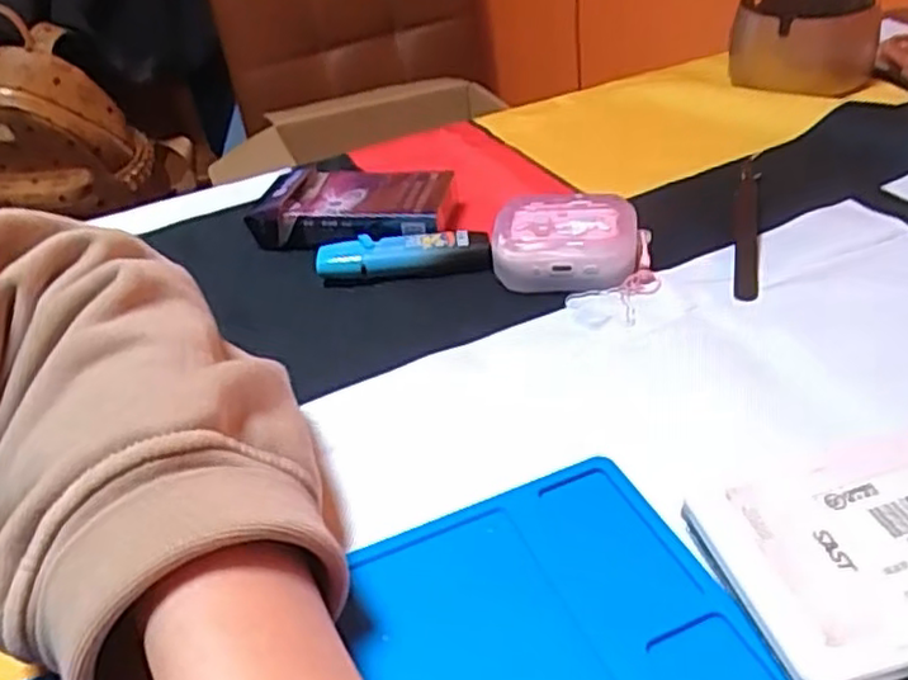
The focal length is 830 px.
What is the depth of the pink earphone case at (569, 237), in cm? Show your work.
Opposite edges: (490, 245), (649, 241)
True span across the view ≈ 7.3 cm
Span in pixels = √((649 - 490)² + (245 - 241)²) = 159 px
Distance = focal length × true span / span in pixels = 830 × 7.3 / 159 = 38.1 cm
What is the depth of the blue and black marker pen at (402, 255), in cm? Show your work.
Opposite edges: (315, 259), (490, 251)
True span across the view ≈ 8.6 cm
Span in pixels = √((490 - 315)² + (259 - 251)²) = 175 px
Distance = focal length × true span / span in pixels = 830 × 8.6 / 175 = 40.8 cm
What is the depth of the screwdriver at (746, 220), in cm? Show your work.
Opposite edges: (746, 159), (746, 301)
True span across the view ≈ 6.9 cm
Span in pixels = 301 - 159 = 142 px
Distance = focal length × true span / span in pixels = 830 × 6.9 / 142 = 40.3 cm
